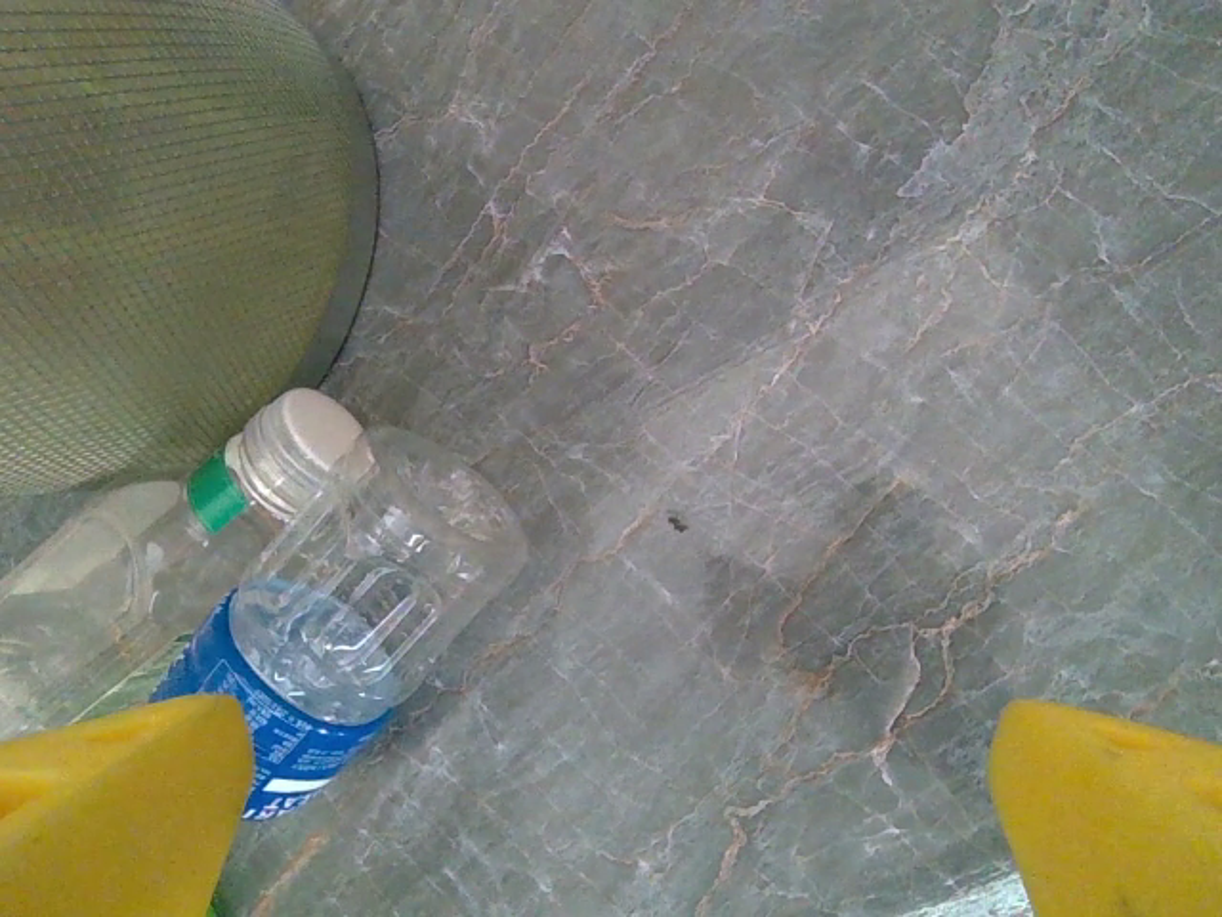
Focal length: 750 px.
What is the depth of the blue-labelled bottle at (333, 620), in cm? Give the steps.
Actual size ≈ 6.0 cm
Edge pixels: (262, 558), (413, 690)
Size in pixels = √((413 - 262)² + (690 - 558)²) = 201 px
Depth = focal length × actual size / size in pixels = 750 × 6.0 / 201 = 22.4 cm
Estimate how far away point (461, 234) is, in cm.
27.4
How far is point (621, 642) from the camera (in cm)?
24.2
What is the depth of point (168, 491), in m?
0.258
